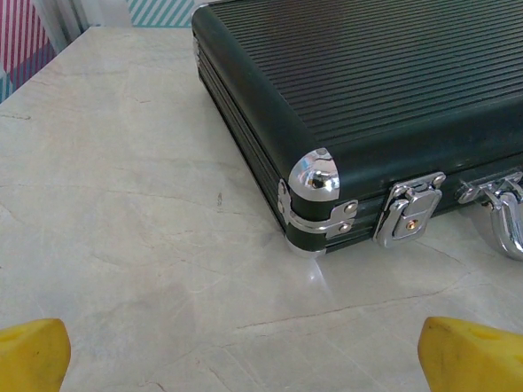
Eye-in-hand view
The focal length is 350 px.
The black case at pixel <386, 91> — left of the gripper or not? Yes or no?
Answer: no
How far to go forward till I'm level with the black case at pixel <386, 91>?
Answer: Around 10.6cm forward.
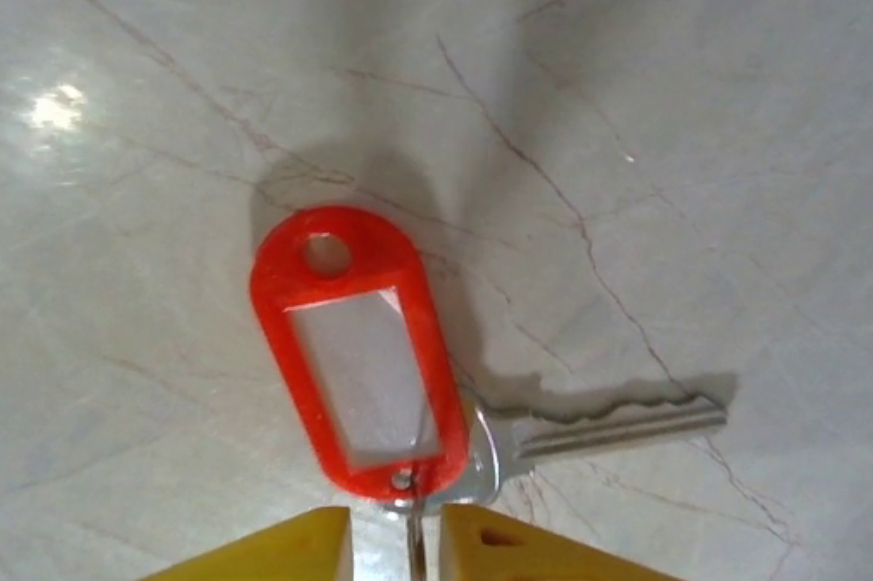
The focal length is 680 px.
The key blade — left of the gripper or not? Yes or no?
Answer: no
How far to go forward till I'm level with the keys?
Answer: Around 1.4cm forward.
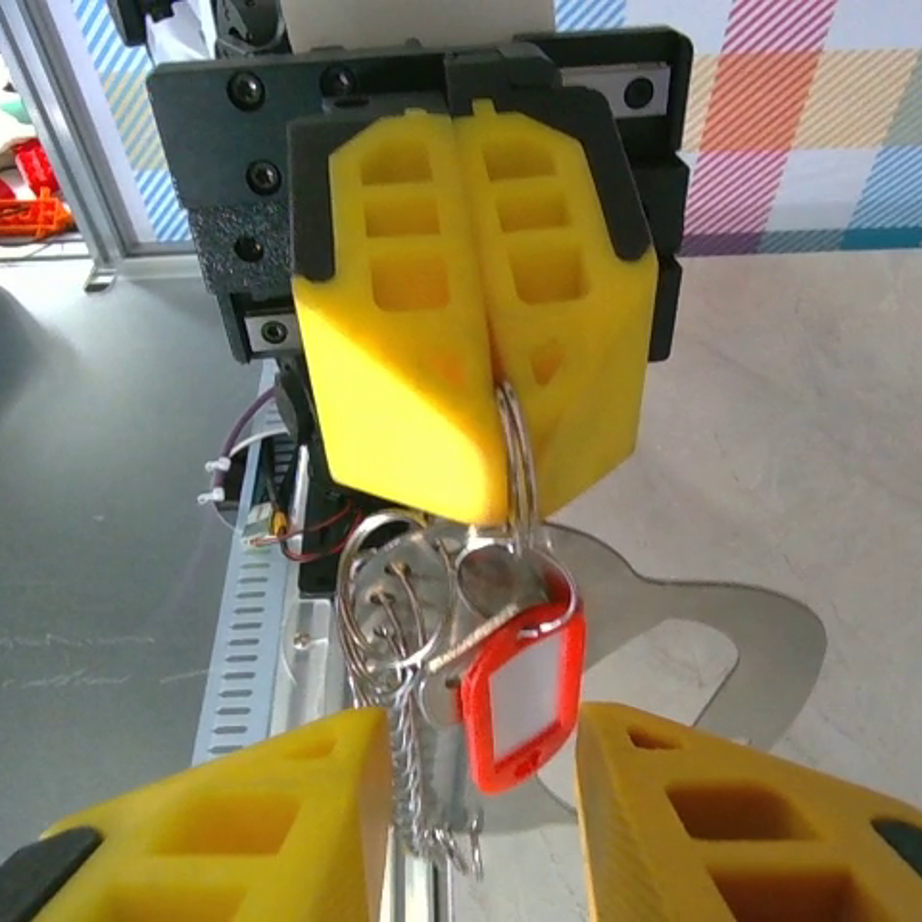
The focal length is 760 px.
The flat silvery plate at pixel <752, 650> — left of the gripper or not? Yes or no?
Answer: no
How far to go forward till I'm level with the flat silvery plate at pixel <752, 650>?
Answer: Around 28.8cm forward.
